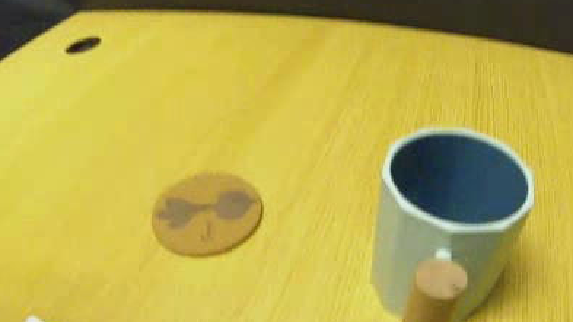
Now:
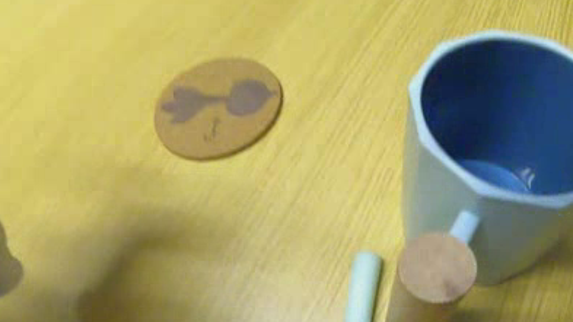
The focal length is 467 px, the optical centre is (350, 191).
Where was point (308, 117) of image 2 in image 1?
[286, 217]
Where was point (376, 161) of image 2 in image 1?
[348, 248]
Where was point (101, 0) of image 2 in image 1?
[76, 118]
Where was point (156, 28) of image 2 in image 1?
[136, 146]
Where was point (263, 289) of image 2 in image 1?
out of view
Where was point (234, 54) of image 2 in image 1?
[214, 169]
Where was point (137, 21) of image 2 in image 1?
[116, 139]
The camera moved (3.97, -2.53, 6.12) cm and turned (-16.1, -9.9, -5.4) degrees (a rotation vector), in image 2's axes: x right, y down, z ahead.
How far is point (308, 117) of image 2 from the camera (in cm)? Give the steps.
Match in image 1: (286, 217)
Lens distortion: too large to triangulate
Depth by eye ≈ 28.1 cm
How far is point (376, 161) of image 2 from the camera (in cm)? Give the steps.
Match in image 1: (348, 248)
Lens distortion: too large to triangulate
Depth by eye ≈ 26.3 cm
